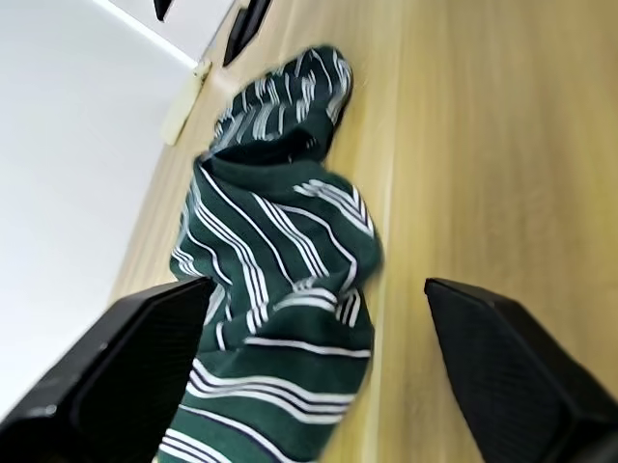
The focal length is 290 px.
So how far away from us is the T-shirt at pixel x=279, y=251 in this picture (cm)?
It's about 18.9 centimetres away.
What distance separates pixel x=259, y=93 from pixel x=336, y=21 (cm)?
roughly 10.1 centimetres
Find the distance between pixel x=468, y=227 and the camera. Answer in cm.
12.7 centimetres.
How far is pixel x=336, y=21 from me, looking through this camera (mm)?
Somewhere near 288 millimetres.
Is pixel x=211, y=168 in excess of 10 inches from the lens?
no
